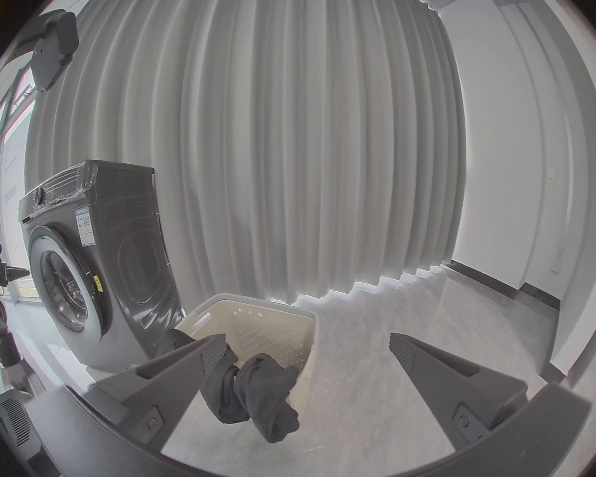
**Hey, which is nearer the camera, the point at (297, 105) or the clothes at pixel (253, 390)?
A. the clothes at pixel (253, 390)
B. the point at (297, 105)**
A

**How far into the scene is the basket at pixel (260, 333), counting from the camera?
A. 22.9 in
B. 13.3 in**
A

**Q: distance between the point at (297, 105) and the point at (232, 159)?
A. 16.5 in
B. 4.0 in
C. 8.2 in
D. 33.3 in**
A

**How far off is the point at (169, 298) from whoever took this picture?
A. 7.9 in
B. 4.1 in
C. 28.4 in
D. 14.9 in**
C

**i need the depth for the point at (408, 382)
A. 27.5 in
B. 19.4 in
C. 39.1 in
D. 13.7 in**
B

**what's the real distance the point at (441, 333) to the clothes at pixel (253, 390)
A. 38.6 in
B. 82.0 in**
A

**I'd like to know which is nearer the camera: the point at (232, 159) or the point at (148, 244).
A. the point at (148, 244)
B. the point at (232, 159)**
A

**From where this photo was taken, how far away is the point at (441, 333)?
A. 51.0 in
B. 14.9 in
C. 27.5 in**
C

